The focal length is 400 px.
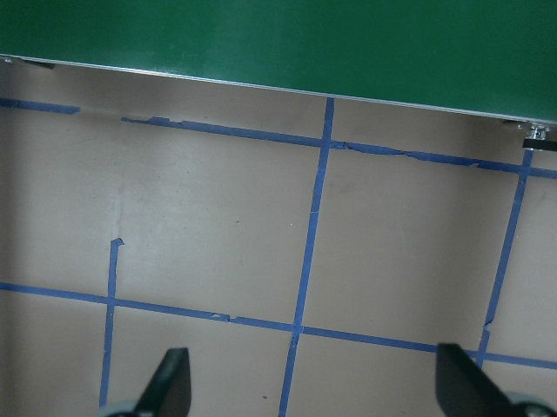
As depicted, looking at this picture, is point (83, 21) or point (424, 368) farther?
point (424, 368)

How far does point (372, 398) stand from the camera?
53.6 centimetres

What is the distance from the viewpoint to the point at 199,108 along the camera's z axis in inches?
19.18

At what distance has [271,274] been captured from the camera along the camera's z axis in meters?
0.516

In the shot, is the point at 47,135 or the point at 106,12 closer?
the point at 106,12

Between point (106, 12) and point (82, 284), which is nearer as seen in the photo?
point (106, 12)

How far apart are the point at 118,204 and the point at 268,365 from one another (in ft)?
0.941

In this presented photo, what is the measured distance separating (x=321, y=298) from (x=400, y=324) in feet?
0.352

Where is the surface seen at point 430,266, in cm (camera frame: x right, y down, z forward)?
(18.6, 7.3, 50.4)

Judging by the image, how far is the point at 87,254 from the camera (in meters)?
0.524

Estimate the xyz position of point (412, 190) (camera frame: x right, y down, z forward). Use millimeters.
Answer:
(159, -21, 490)

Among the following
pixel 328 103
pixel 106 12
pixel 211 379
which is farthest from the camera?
pixel 211 379

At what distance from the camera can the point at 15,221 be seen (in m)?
0.521

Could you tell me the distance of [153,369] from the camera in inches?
21.45

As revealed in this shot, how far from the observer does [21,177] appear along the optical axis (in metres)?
0.511

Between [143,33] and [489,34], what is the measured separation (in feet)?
1.133

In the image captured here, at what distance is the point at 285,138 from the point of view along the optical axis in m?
0.488

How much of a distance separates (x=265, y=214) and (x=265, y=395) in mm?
249

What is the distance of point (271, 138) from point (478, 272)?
1.007ft

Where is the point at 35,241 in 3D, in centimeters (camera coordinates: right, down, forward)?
(-32.2, 4.3, 52.4)

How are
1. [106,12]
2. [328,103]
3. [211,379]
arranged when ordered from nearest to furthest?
[106,12] < [328,103] < [211,379]

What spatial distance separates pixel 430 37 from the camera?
0.397 m

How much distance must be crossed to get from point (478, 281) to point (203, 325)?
14.03 inches
